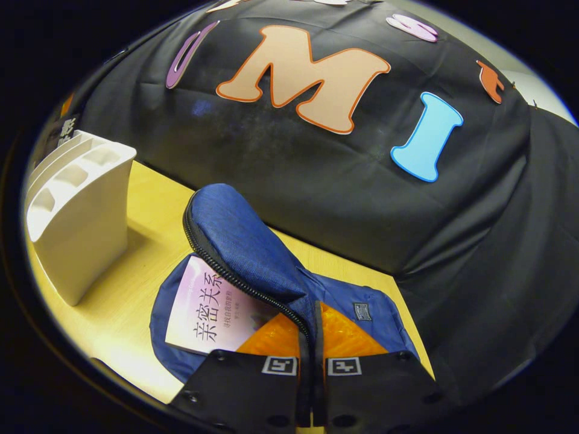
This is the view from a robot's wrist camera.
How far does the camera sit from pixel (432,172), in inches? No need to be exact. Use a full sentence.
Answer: From the viewpoint of this photo, pixel (432,172) is 17 in away.
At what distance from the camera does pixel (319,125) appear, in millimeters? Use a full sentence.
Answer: The camera is separated from pixel (319,125) by 422 mm.
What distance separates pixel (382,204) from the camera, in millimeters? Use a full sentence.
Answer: The range from the camera to pixel (382,204) is 493 mm.
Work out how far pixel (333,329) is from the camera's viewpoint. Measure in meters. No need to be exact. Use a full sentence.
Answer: Along the camera's viewing axis, pixel (333,329) is 0.09 m out.
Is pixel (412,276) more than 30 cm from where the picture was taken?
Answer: Yes
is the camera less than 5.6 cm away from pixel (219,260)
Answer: No
